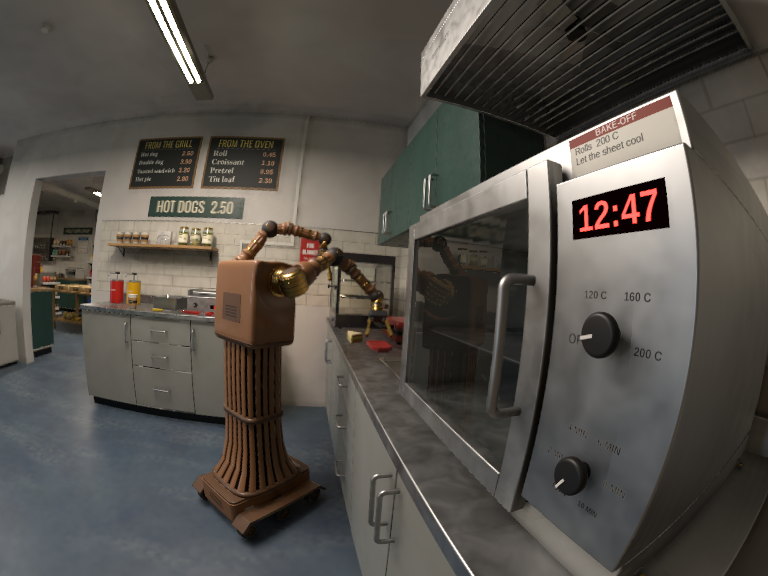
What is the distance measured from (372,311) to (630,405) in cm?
136.3

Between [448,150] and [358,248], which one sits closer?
[448,150]

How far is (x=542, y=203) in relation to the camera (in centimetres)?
30.9

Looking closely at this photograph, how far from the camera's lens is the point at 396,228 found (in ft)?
6.513

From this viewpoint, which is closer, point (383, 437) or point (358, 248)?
point (383, 437)

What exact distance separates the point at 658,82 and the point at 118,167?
3.948 m

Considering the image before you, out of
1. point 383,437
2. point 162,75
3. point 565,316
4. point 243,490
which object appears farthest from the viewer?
point 162,75

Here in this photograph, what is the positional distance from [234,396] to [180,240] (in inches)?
70.75

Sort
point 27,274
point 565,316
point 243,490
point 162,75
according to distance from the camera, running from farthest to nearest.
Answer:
point 27,274 > point 162,75 > point 243,490 > point 565,316

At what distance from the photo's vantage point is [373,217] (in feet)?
9.550

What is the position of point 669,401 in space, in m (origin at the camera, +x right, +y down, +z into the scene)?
(0.206, 0.082, 0.153)

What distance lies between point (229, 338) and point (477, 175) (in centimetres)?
116.7

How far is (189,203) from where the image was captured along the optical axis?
97.80 inches

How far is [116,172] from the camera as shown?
226.7cm

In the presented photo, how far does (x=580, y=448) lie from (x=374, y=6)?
2113 mm

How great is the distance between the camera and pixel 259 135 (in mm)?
2631

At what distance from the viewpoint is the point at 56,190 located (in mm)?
3426

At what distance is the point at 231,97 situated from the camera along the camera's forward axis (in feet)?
7.491

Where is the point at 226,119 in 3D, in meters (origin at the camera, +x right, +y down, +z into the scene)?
(-1.543, -1.651, 2.541)

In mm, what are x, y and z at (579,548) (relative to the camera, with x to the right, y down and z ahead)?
(203, 271, 205)

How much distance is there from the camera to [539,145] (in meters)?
1.045

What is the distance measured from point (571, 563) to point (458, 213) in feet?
1.732
